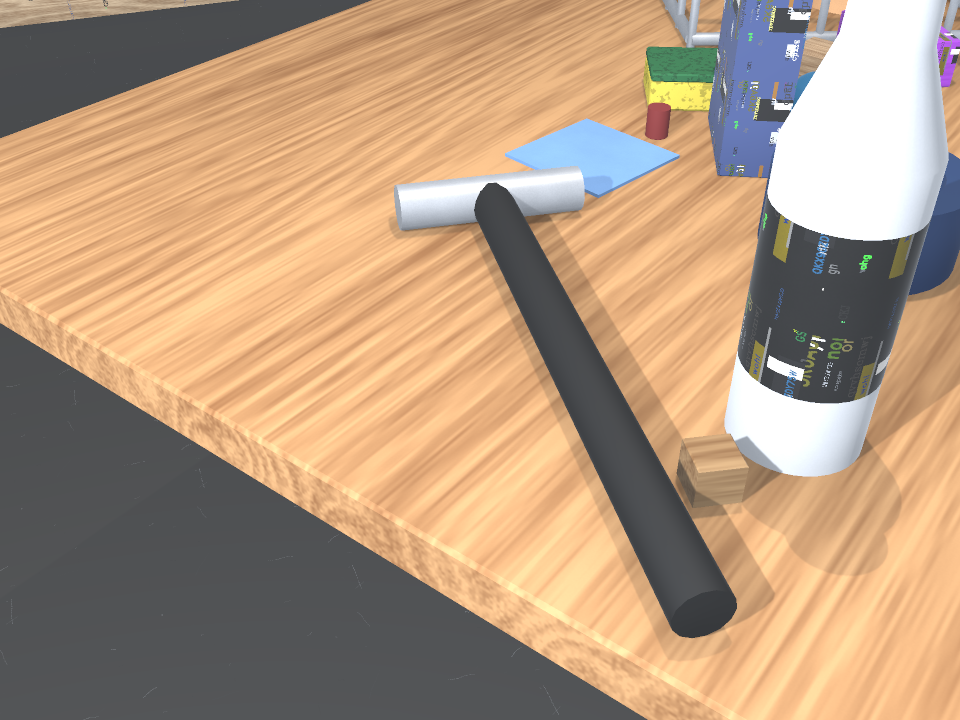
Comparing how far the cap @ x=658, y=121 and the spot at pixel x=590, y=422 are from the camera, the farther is the cap @ x=658, y=121.
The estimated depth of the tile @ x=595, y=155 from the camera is 0.676 meters.
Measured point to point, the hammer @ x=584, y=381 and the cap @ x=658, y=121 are 0.310 meters apart.
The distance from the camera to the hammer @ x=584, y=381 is 0.445 meters.
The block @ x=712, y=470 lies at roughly 0.405 meters from the camera.
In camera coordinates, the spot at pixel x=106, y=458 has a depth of 1.513 meters.
